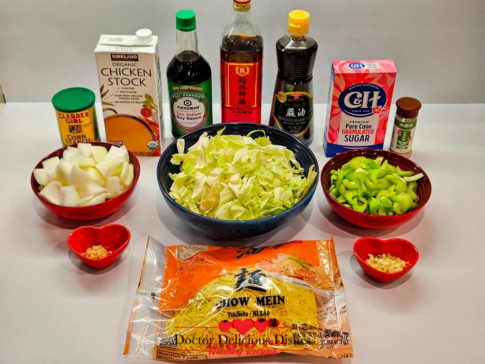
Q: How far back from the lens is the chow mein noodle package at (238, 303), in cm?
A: 98.3
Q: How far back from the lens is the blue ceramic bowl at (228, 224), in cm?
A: 104.5
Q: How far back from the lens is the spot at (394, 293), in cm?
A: 104.9
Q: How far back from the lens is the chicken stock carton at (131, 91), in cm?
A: 120.9
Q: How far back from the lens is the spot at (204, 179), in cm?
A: 110.5
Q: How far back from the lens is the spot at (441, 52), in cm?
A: 134.1
